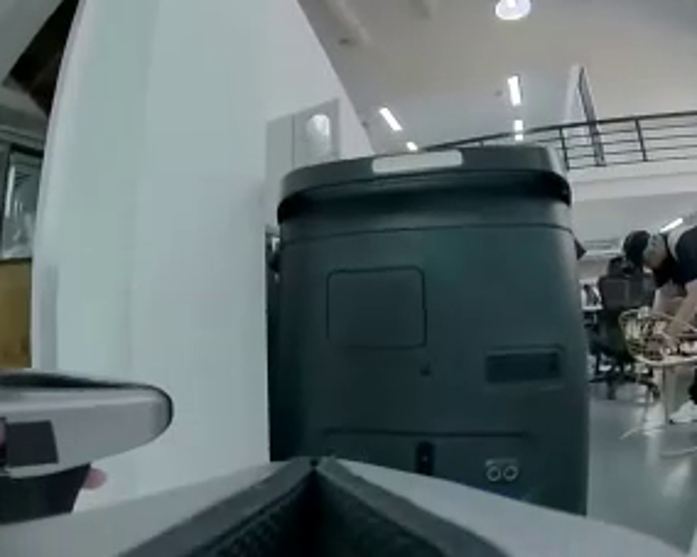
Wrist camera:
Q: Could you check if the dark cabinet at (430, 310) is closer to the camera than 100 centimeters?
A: yes
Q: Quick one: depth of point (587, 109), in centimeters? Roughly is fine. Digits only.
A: 509
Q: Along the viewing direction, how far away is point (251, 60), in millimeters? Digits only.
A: 565
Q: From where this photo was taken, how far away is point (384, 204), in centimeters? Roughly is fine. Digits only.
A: 59
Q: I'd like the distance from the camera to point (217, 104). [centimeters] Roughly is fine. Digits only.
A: 49
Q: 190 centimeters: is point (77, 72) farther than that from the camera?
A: no
